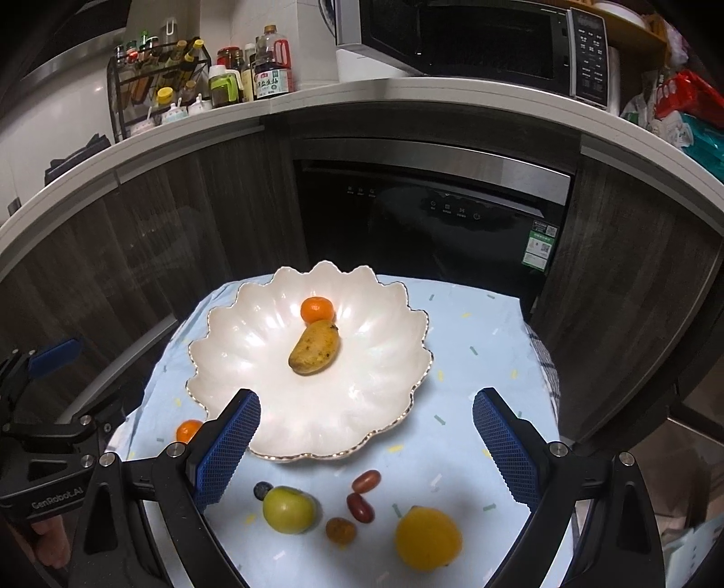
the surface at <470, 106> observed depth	12.5 inches.
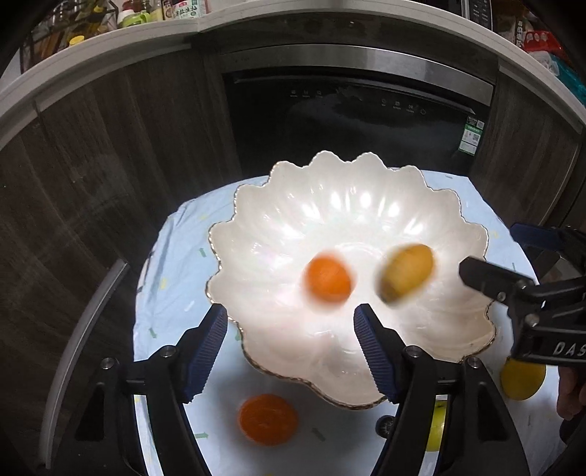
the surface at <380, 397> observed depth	4.3 inches.
